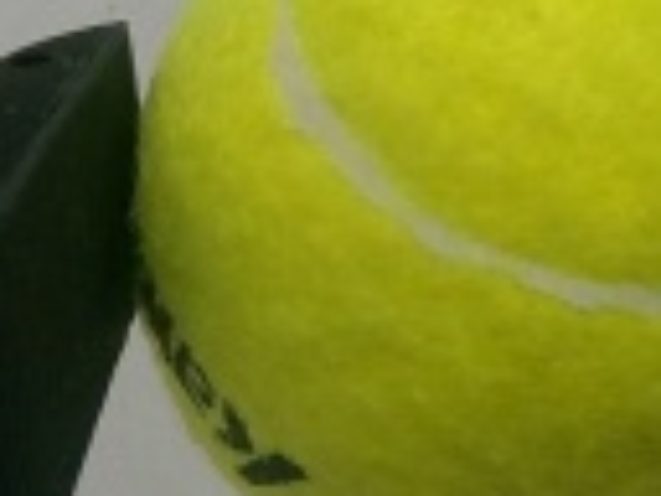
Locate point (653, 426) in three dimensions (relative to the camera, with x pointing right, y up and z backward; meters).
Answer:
(0.019, -0.011, -0.066)

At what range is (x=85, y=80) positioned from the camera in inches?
3.56

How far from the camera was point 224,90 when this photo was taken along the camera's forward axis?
7.1 centimetres

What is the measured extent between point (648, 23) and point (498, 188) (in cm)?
1.4

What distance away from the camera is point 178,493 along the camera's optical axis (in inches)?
7.11

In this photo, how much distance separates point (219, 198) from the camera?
0.231 feet

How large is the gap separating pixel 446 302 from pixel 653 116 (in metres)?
0.016

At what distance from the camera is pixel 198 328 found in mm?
74

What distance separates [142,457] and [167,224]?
0.373 ft

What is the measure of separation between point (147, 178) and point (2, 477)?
0.022 meters

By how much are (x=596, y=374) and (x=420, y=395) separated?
1.0 centimetres

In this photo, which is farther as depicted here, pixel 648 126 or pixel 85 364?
pixel 85 364

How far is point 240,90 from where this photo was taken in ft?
0.228

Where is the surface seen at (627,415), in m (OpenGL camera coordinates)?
(0.018, -0.010, -0.065)

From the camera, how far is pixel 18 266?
3.02 inches

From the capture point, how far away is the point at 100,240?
9.3 centimetres

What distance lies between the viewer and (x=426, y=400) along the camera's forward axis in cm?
6.5

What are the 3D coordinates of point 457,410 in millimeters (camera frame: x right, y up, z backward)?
(7, -9, -65)

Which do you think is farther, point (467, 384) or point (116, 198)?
point (116, 198)
